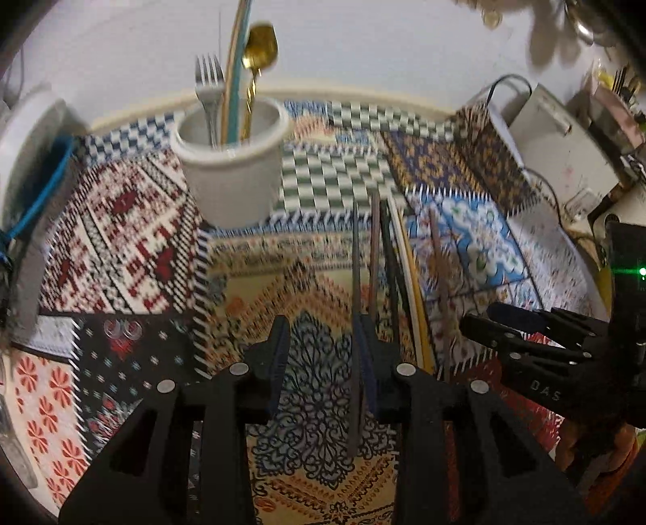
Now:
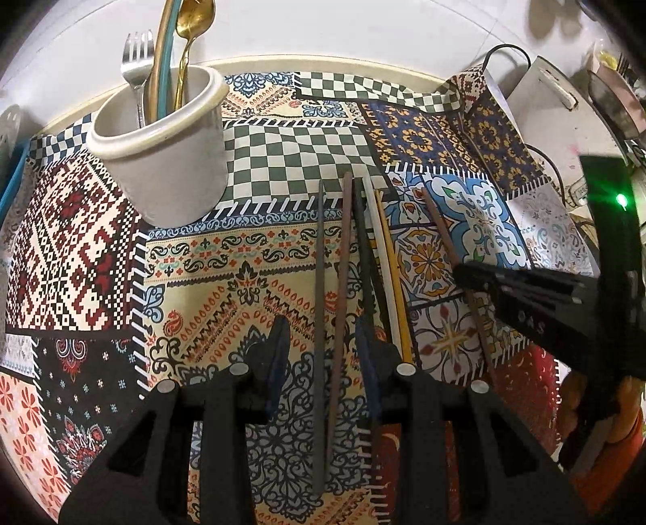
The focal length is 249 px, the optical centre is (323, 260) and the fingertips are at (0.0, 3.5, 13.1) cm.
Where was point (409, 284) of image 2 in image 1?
[424, 283]
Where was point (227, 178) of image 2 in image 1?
[279, 192]
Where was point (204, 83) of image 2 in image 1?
[270, 115]
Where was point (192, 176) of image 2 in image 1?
[257, 190]
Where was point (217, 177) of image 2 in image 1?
[273, 192]
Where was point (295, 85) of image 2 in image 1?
[328, 115]
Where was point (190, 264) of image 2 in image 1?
[250, 260]
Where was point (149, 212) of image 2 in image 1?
[212, 215]
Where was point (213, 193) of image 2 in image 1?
[270, 204]
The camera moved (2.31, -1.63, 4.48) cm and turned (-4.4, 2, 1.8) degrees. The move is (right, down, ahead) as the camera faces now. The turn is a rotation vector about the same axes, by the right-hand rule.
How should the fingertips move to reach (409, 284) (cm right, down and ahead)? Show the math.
Match in image 1: (424, 283)
Lens distortion: small
Corrected for the turn = (424, 283) rotated by (4.4, -2, -1.8) degrees = (414, 261)
Parallax in y = 261 − 284 = -23 px
Pixels from centre = 261 − 260 = 1 px
Depth = (focal length × move down − pixels from centre × move ahead) / parallax = (249 × (-1.63) − 1 × 4.48) / (-23) = (-405.87 − 4.48) / (-23) = -410.35 / (-23) = 17.8 cm
Right of the camera ≈ 6.4 cm
Down from the camera ≈ 1.8 cm
Offset = (right, down, depth) − fingertips = (6.4, 1.8, 17.8) − (0.0, 3.5, 13.1) = (6.4, -1.7, 4.7) cm
Would closing now pinch that exact spot? no
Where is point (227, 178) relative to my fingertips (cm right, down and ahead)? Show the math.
Match in image 1: (279, 192)
Lens distortion: too large to triangulate
Estimated depth ≈ 18.1 cm
Right of the camera ≈ -7.7 cm
Down from the camera ≈ -6.6 cm
Offset = (right, down, depth) − fingertips = (-7.7, -6.6, 18.1) − (0.0, 3.5, 13.1) = (-7.7, -10.1, 5.0) cm
Would closing now pinch that exact spot? no
